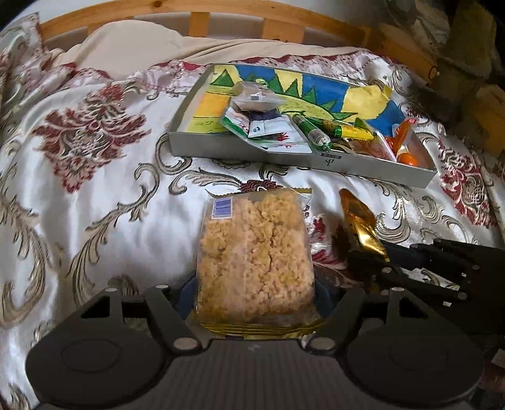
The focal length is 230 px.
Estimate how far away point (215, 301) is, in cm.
12.4
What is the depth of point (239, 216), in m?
0.160
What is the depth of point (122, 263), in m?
0.155
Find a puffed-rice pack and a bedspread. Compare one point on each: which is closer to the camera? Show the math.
Puffed-rice pack: at (255, 252), depth ≈ 14.1 cm
Bedspread: at (104, 189), depth ≈ 20.3 cm
Compare the depths: 14.1 < 20.3
Closer: puffed-rice pack
